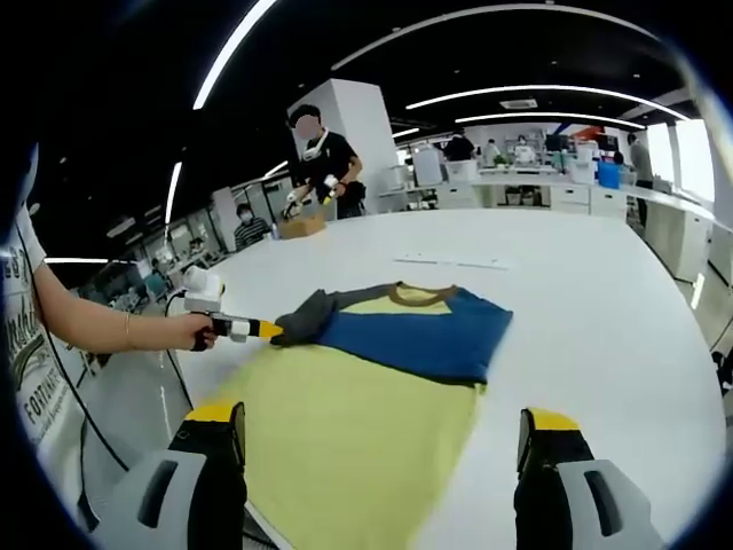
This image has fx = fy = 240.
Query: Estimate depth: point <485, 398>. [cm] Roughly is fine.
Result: 23
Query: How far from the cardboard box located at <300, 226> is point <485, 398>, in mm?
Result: 1292
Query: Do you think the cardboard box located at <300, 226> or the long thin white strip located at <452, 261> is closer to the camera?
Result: long thin white strip
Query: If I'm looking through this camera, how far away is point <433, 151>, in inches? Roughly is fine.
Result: 82
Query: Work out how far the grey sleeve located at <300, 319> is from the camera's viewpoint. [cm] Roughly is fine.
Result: 45
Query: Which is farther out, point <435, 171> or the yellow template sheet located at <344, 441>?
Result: point <435, 171>
